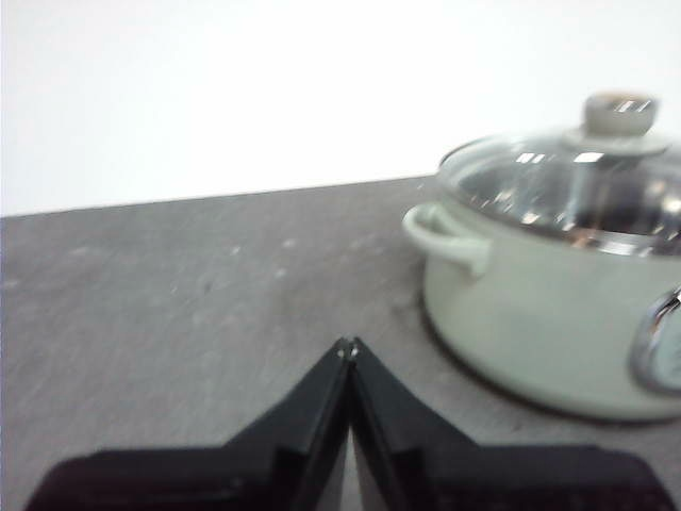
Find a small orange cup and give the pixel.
I'd need a view that shows the small orange cup, and this one doesn't.
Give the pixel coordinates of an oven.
I can't tell, because I don't see any oven.
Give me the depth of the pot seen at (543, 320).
30.0 cm or so.
